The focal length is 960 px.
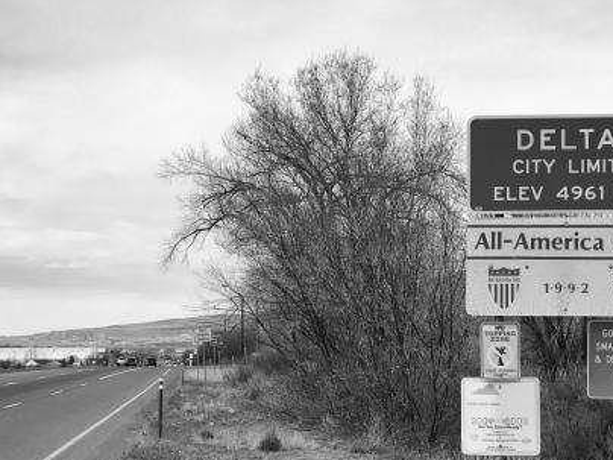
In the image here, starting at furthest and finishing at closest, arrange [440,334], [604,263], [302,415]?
[302,415]
[440,334]
[604,263]

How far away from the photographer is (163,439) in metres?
16.8

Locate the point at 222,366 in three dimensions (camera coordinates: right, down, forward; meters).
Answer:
(-5.70, 9.26, 64.46)

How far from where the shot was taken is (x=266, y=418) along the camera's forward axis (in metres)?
21.5

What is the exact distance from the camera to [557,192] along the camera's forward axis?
6357 millimetres

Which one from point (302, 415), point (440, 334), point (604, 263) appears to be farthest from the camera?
point (302, 415)

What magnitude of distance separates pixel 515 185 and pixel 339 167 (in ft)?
53.6

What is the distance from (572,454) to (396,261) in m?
5.54

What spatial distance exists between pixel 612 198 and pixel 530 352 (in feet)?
49.6

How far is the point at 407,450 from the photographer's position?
50.4 feet

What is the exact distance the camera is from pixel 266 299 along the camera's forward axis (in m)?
23.6

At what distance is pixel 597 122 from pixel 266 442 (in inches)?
404

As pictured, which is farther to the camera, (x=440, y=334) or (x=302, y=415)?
(x=302, y=415)

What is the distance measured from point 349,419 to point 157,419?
5.72 meters

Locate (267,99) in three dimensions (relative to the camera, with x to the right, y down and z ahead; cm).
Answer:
(-94, -313, 2398)

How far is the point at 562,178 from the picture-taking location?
637cm

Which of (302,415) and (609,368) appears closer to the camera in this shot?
(609,368)

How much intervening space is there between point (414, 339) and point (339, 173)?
21.5 feet

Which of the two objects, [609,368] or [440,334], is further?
[440,334]

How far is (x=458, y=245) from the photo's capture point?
18.3 metres

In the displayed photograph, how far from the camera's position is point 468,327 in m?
16.9

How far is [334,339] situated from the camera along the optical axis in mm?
19283

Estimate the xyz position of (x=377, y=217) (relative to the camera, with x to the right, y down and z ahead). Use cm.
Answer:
(137, -21, 1885)
